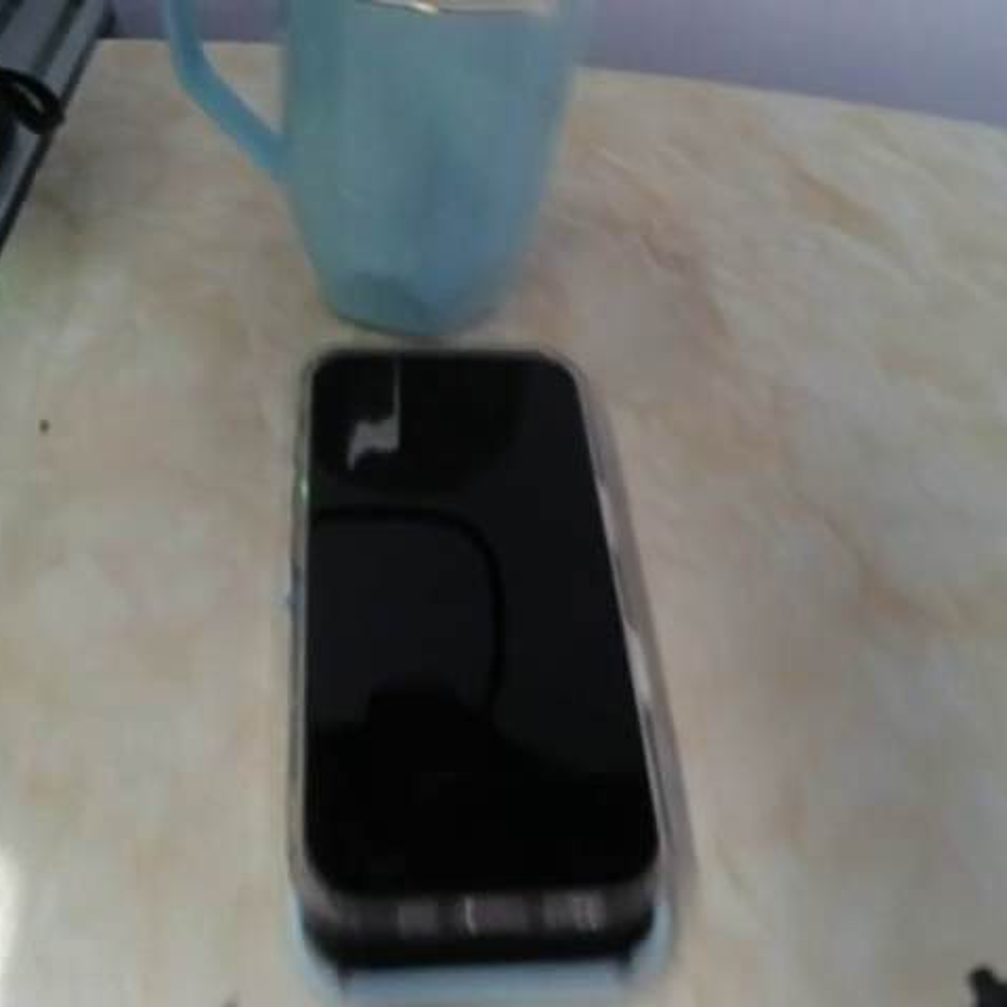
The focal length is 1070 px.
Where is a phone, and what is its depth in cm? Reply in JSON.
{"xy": [475, 787], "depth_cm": 20.6}
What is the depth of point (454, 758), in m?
0.209
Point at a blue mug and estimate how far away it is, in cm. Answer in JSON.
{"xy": [410, 156], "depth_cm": 26.2}
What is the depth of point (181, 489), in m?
0.275
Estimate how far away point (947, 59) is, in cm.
49.8
